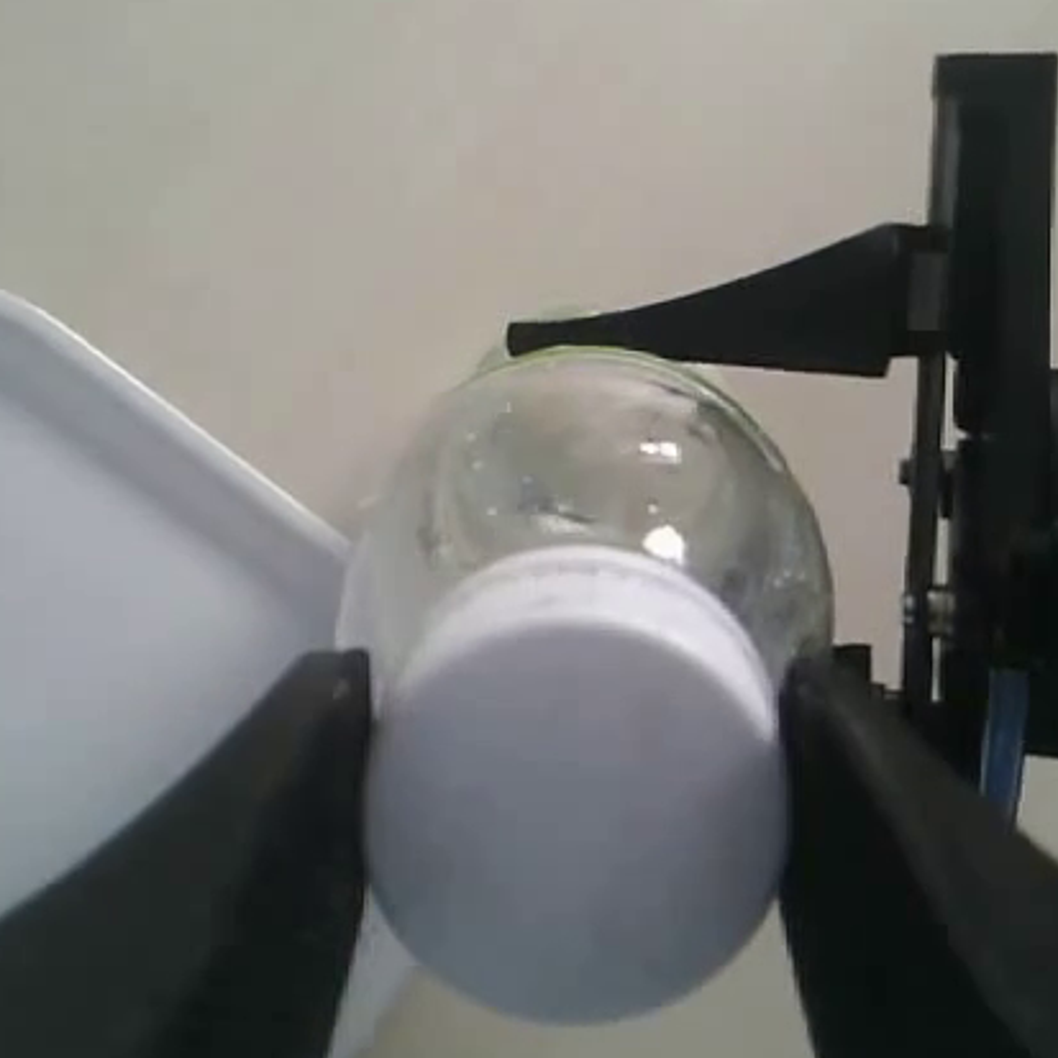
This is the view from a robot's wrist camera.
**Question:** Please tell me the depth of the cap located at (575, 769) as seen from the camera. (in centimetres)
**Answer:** 9.9cm

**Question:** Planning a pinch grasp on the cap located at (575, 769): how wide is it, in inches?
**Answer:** 1.3in

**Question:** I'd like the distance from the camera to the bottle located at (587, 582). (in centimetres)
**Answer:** 10.4cm

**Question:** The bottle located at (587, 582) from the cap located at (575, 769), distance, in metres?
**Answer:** 0.015m

